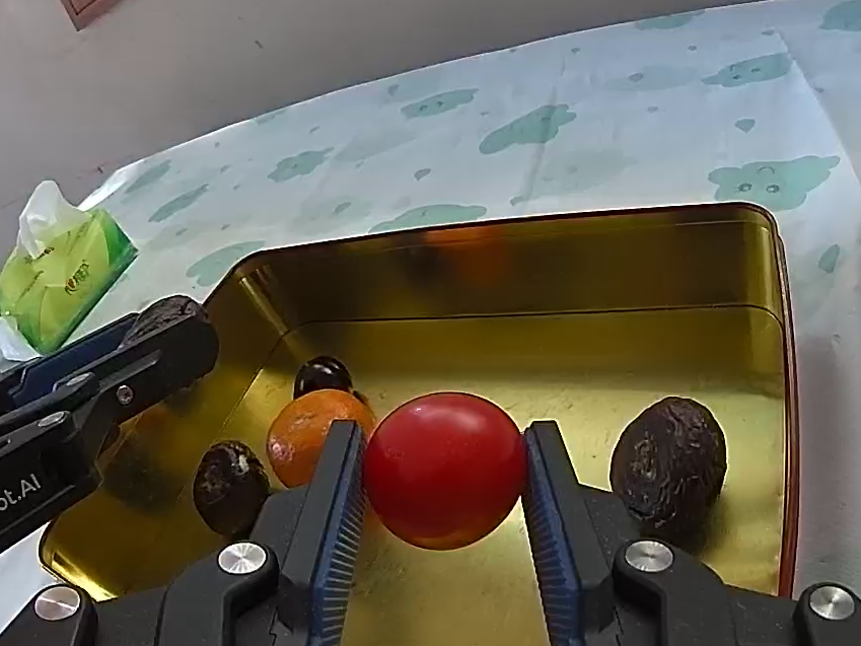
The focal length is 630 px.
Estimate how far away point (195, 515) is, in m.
0.239
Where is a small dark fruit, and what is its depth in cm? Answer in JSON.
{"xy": [318, 375], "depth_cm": 24.5}
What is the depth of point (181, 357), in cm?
17.7
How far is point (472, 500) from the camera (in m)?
0.104
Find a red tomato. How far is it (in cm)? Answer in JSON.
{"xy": [442, 467], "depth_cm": 10.5}
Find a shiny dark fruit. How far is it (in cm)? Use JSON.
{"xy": [667, 467], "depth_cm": 15.4}
